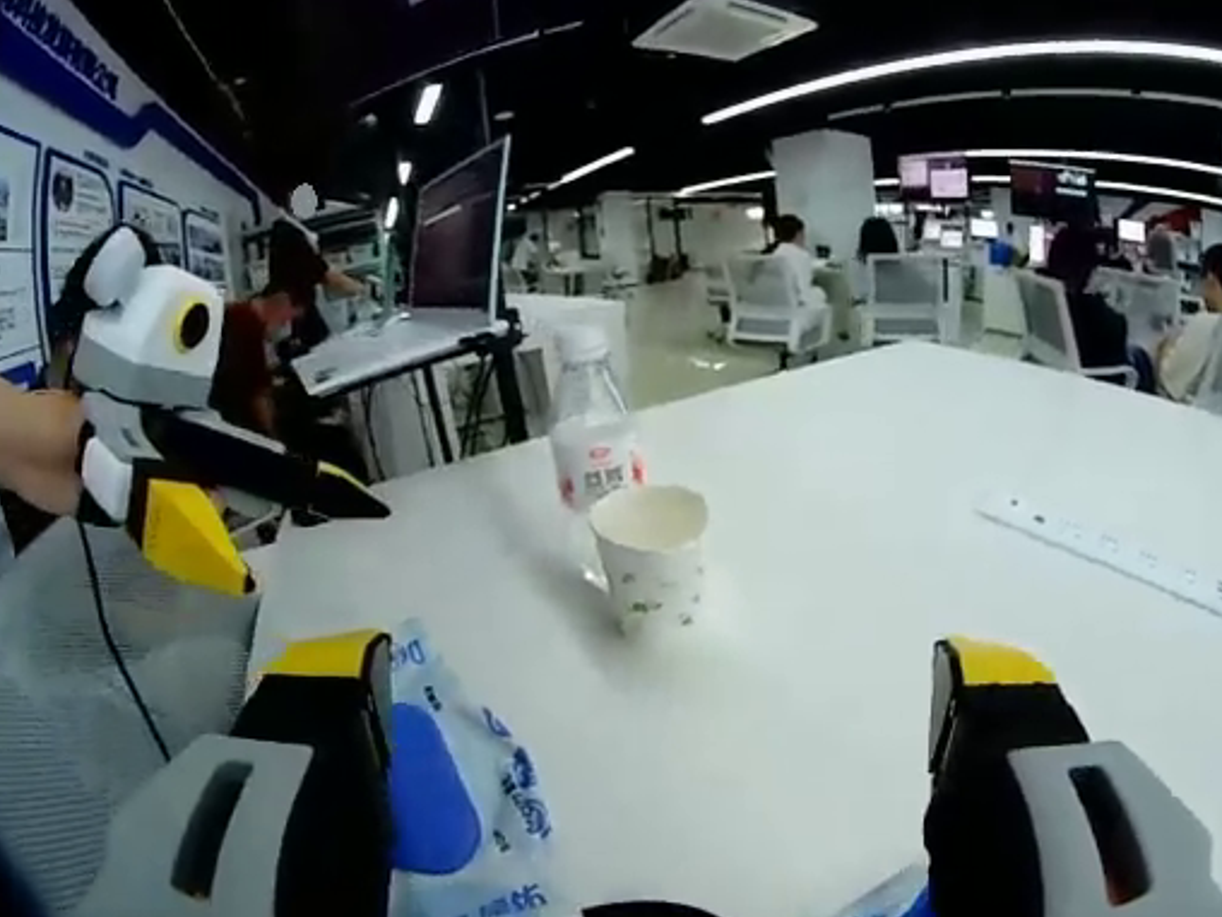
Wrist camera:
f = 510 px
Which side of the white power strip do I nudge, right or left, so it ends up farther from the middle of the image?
left
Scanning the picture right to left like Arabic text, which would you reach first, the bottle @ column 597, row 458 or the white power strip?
the white power strip
